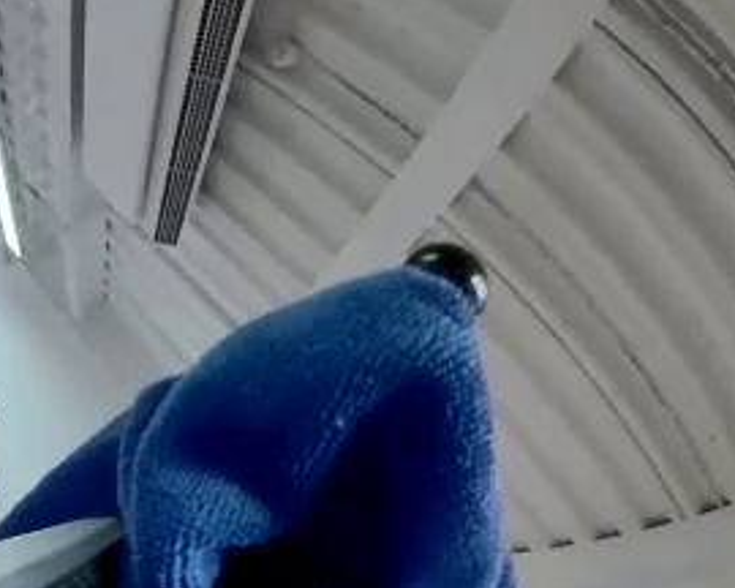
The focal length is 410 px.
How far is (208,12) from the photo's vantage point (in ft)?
3.541

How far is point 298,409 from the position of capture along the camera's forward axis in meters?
0.079

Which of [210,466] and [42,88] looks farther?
[42,88]

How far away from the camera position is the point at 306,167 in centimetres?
158.5

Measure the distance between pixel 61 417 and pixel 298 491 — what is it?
341.0cm

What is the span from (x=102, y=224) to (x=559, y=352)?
2.730 meters

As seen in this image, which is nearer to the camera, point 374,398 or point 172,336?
point 374,398

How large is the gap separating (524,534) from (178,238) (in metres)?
2.223

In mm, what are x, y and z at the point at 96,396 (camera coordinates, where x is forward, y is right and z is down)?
(2706, -2096, 828)

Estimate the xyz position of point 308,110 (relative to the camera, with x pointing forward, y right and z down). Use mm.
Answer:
(1455, -176, -665)

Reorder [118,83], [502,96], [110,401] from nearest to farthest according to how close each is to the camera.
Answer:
1. [502,96]
2. [118,83]
3. [110,401]

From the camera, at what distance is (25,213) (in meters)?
2.726

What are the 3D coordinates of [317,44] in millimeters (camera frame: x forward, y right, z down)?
(1314, -114, -837)

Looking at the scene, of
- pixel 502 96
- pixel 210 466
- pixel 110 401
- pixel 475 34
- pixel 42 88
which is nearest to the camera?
pixel 210 466

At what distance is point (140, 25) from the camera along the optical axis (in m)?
1.175

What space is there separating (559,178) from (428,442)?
1313mm

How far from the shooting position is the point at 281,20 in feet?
4.281

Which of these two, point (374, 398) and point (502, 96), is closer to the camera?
point (374, 398)

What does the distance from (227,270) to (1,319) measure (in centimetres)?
233.3

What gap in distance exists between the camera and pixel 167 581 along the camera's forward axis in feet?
0.204

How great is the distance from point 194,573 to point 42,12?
2971mm

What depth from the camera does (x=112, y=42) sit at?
1.254 metres

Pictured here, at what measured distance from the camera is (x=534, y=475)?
177.1 cm
